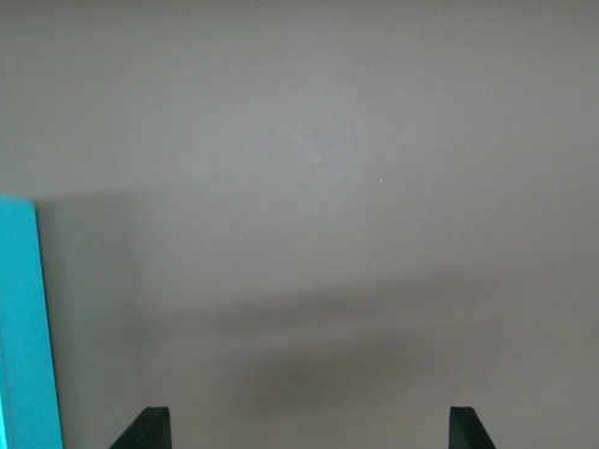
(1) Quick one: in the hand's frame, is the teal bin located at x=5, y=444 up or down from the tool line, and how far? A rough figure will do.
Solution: 14 cm down
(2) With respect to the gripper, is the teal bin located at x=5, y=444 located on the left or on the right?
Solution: left
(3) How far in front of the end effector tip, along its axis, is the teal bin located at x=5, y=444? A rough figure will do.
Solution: 24 cm
